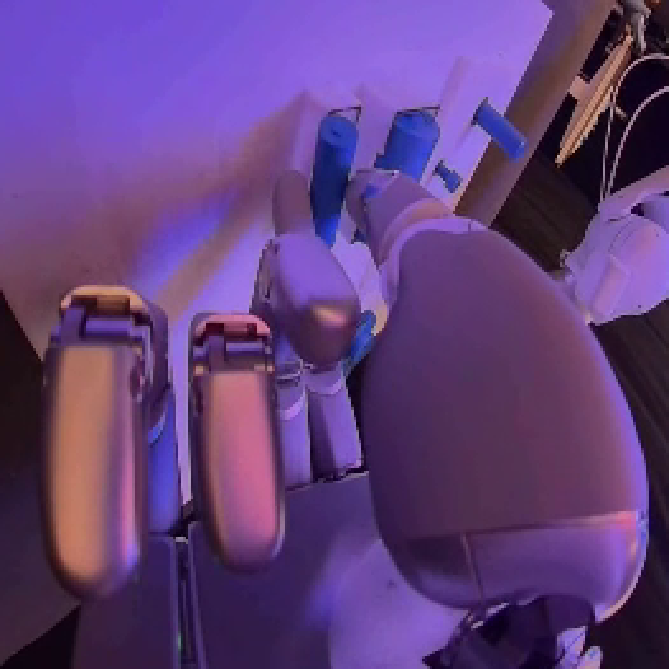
Operator: Length of the straight line joining the spot at pixel (268, 41) and the spot at pixel (212, 227)? Use inches. Answer in a sentence.
Robot: The spot at pixel (268, 41) and the spot at pixel (212, 227) sit about 2.3 inches from each other.
Operator: What's the z-distance of the spot at pixel (293, 148) from the camera? Use inches. Answer in a sentence.
Robot: The distance between the lens and the spot at pixel (293, 148) is 4.9 inches.
Operator: I'd like to know the distance between the spot at pixel (293, 148) and the spot at pixel (377, 80). Use inches. Answer in a sentence.
Robot: The Euclidean distance from the spot at pixel (293, 148) to the spot at pixel (377, 80) measures 1.8 inches.
Operator: Which is at less depth: the spot at pixel (148, 278) or the spot at pixel (408, 92)? Answer in a sentence.
Robot: Comparing the spot at pixel (148, 278) with the spot at pixel (408, 92), the nearer to the camera is the spot at pixel (148, 278).
Operator: Tell me which of the spot at pixel (212, 227) and the spot at pixel (268, 41) sits nearer to the lens. Answer in a sentence.
Robot: Of the spot at pixel (212, 227) and the spot at pixel (268, 41), the shallower in depth is the spot at pixel (268, 41).
